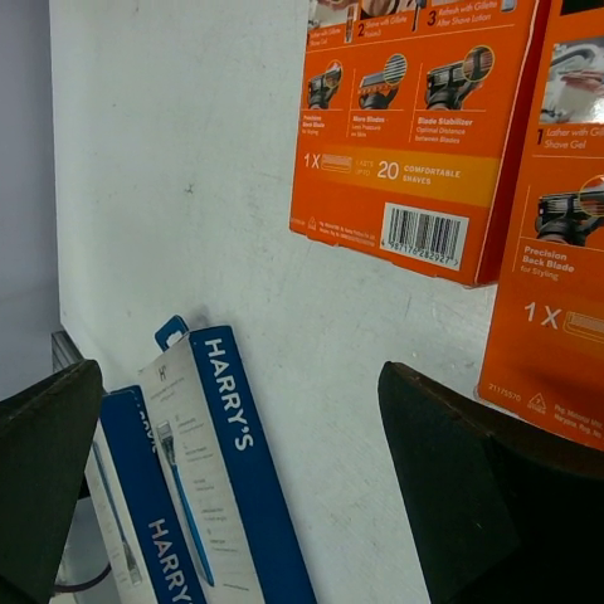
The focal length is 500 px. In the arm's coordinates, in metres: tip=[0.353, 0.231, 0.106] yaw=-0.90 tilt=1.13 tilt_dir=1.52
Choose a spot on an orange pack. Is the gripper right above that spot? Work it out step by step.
Orange pack: pixel (420, 84)
Where the gripper would land: (441, 317)
Gap right in the picture ≈ 0.002 m
Gap up in the picture ≈ 0.086 m
Picture right, in the arm's axes = (cos(yaw), sin(yaw)) = (cos(-0.90), sin(-0.90)) = (0.622, -0.783)
Picture up, in the arm's axes = (-sin(yaw), cos(yaw)) = (0.783, 0.622)
Move = gap right × picture right + gap up × picture up = 0.002 × (0.622, -0.783) + 0.086 × (0.783, 0.622) = (0.069, 0.052) m
Goal = tip + move = (0.353, 0.231) + (0.069, 0.052) = (0.422, 0.283) m
Length of the move = √(0.069² + 0.052²) = 0.086 m
Lined up (within 0.02 m)? 0.086 ≥ 0.02, so no
